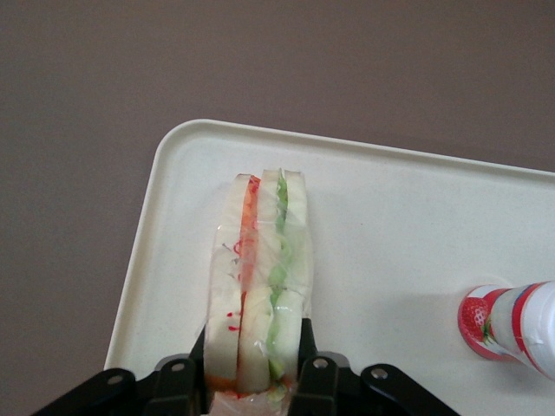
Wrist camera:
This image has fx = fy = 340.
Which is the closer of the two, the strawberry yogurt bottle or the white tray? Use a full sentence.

Of the strawberry yogurt bottle and the white tray, the one in front from the camera's view is the strawberry yogurt bottle.

